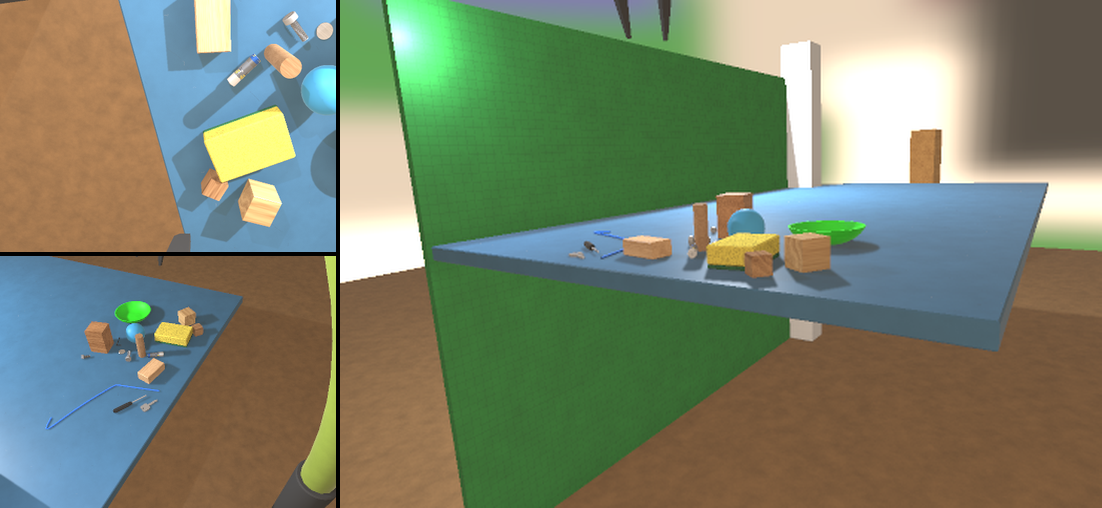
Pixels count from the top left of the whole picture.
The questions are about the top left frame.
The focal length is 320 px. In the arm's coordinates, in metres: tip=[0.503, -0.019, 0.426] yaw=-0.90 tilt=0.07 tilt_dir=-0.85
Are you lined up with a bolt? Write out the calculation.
Bolt: at (295, 25)
Going straight down, the gripper lands at: (210, 50)
Offset right in the picture: about 0.109 m
Offset up in the picture: about 0.031 m
Picture right, in the arm's axes = (cos(yaw), sin(yaw)) = (cos(-0.90), sin(-0.90)) = (0.622, -0.783)
Picture up, in the arm's axes = (-sin(yaw), cos(yaw)) = (0.783, 0.622)
Move = offset right * picture right + offset up * picture up = 0.109 * (0.622, -0.783) + 0.031 * (0.783, 0.622) = (0.092, -0.066) m
New position = tip + move = (0.503, -0.019) + (0.092, -0.066) = (0.595, -0.085) m
Length of the move = sqrt(0.092^2 + (-0.066)^2) = 0.113 m
Lined up (within 0.02 m)? 0.113 >= 0.02, so no
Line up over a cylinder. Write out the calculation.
Cylinder: at (283, 61)
Going straight down, the gripper lands at: (210, 50)
Offset right in the picture: about 0.075 m
Offset up in the picture: about 0.002 m
Picture right, in the arm's axes = (cos(yaw), sin(yaw)) = (cos(-0.90), sin(-0.90)) = (0.622, -0.783)
Picture up, in the arm's axes = (-sin(yaw), cos(yaw)) = (0.783, 0.622)
Move = offset right * picture right + offset up * picture up = 0.075 * (0.622, -0.783) + 0.002 * (0.783, 0.622) = (0.048, -0.057) m
New position = tip + move = (0.503, -0.019) + (0.048, -0.057) = (0.551, -0.076) m
Length of the move = sqrt(0.048^2 + (-0.057)^2) = 0.075 m
Lined up before the move (within 0.02 m)? 0.075 >= 0.02, so no
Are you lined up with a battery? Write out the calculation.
Battery: at (243, 70)
Going straight down, the gripper lands at: (210, 50)
Offset right in the picture: about 0.042 m
Offset up in the picture: about -0.026 m
Picture right, in the arm's axes = (cos(yaw), sin(yaw)) = (cos(-0.90), sin(-0.90)) = (0.622, -0.783)
Picture up, in the arm's axes = (-sin(yaw), cos(yaw)) = (0.783, 0.622)
Move = offset right * picture right + offset up * picture up = 0.042 * (0.622, -0.783) + (-0.026) * (0.783, 0.622) = (0.006, -0.049) m
New position = tip + move = (0.503, -0.019) + (0.006, -0.049) = (0.509, -0.068) m
Length of the move = sqrt(0.006^2 + (-0.049)^2) = 0.049 m
Lined up (within 0.02 m)? 0.049 >= 0.02, so no
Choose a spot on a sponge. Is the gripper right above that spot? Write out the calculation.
Sponge: at (249, 143)
Going straight down, the gripper lands at: (210, 50)
Offset right in the picture: about 0.048 m
Offset up in the picture: about -0.124 m
Picture right, in the arm's axes = (cos(yaw), sin(yaw)) = (cos(-0.90), sin(-0.90)) = (0.622, -0.783)
Picture up, in the arm's axes = (-sin(yaw), cos(yaw)) = (0.783, 0.622)
Move = offset right * picture right + offset up * picture up = 0.048 * (0.622, -0.783) + (-0.124) * (0.783, 0.622) = (-0.067, -0.115) m
New position = tip + move = (0.503, -0.019) + (-0.067, -0.115) = (0.436, -0.134) m
Length of the move = sqrt((-0.067)^2 + (-0.115)^2) = 0.133 m
Lined up (within 0.02 m)? 0.133 >= 0.02, so no
